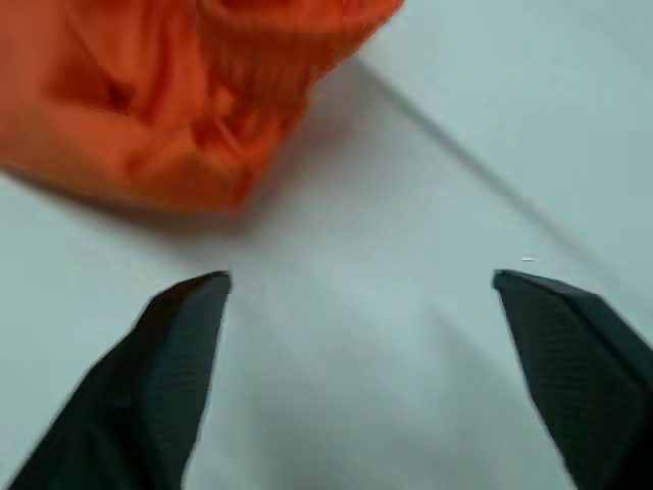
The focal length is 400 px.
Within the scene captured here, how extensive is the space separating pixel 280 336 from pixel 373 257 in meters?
0.049

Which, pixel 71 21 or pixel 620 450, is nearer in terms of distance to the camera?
pixel 620 450

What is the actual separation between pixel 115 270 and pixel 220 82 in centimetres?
7.1

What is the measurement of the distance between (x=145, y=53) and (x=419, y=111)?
12.0 centimetres

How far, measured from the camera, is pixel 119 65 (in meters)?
0.145

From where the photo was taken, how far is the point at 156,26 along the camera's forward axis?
0.497 ft

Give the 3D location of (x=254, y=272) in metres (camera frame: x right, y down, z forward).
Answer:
(-0.023, 0.009, 0.139)

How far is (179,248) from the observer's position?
0.139 metres

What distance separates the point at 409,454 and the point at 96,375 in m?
0.101

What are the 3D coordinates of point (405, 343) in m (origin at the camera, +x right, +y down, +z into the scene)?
(0.030, 0.035, 0.144)

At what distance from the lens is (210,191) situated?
0.387ft

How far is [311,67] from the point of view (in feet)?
0.428

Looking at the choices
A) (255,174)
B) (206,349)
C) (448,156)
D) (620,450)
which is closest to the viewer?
(620,450)

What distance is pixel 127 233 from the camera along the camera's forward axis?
0.455 ft

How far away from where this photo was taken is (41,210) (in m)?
0.135

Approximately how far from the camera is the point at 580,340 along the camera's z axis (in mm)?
70

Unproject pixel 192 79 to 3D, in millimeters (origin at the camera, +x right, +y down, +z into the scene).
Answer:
(-43, -56, 134)

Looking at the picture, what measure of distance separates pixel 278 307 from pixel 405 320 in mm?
48

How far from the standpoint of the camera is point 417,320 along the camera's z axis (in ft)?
0.488

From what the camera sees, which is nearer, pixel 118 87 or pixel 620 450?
pixel 620 450

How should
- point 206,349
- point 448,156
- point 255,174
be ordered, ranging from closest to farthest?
point 206,349
point 255,174
point 448,156

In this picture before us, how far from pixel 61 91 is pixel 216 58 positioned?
50 millimetres
